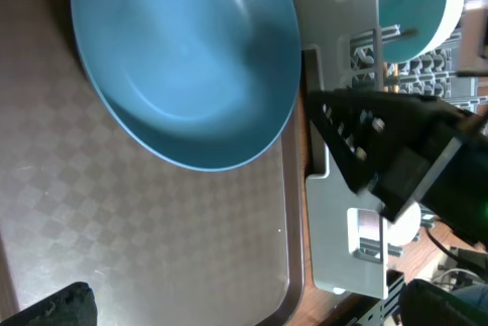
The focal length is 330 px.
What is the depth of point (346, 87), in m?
0.349
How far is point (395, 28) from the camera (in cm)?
34.8
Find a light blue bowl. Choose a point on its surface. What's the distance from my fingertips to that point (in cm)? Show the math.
Where the fingertips would meet: at (241, 298), depth: about 9.5 cm
Light blue bowl: at (193, 61), depth: about 29.1 cm
Forward = object depth - fingertip depth = 29.1 - 9.5 = 19.6 cm
Right of the fingertips: about -4.5 cm
Down from the fingertips: about -14.1 cm
Distance = sqrt(forward^2 + right^2 + down^2) = sqrt(19.6^2 + (-4.5)^2 + (-14.1)^2) = 24.6 cm
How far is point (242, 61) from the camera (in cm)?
32.2
